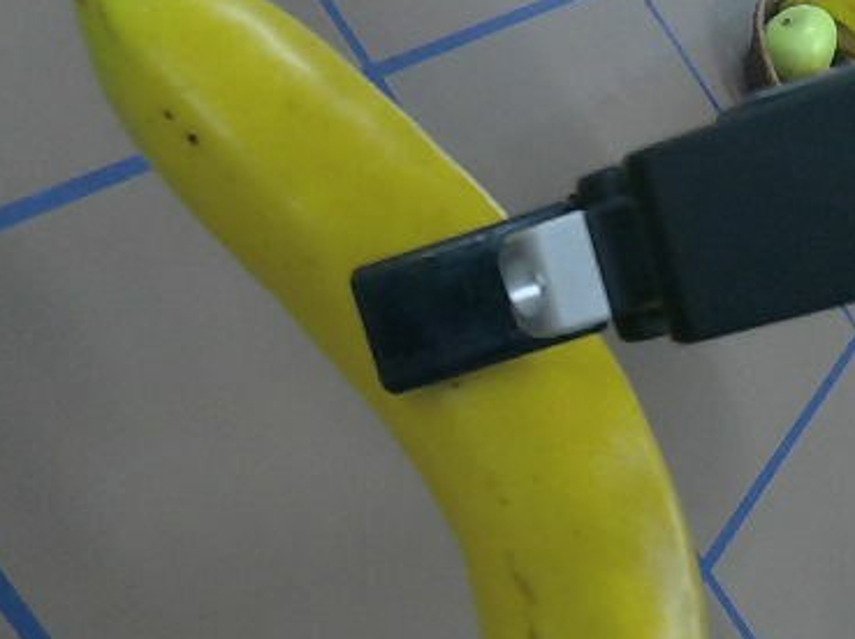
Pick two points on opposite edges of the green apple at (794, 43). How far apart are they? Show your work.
Physical size ≈ 6.5 cm
Edges: (768, 52), (836, 29)
Apparent size = √((836 − 768)² + (52 − 29)²) = 72 px
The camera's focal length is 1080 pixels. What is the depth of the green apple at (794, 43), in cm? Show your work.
Distance = focal length × physical size / apparent size = 1080 × 6.5 / 72 = 97.5 cm
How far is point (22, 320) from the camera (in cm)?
47.6
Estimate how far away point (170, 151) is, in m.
0.194
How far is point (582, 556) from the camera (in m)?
0.195
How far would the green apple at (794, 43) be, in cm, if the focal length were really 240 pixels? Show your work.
Distance = focal length × physical size / apparent size = 240 × 6.5 / 72 = 21.7 cm
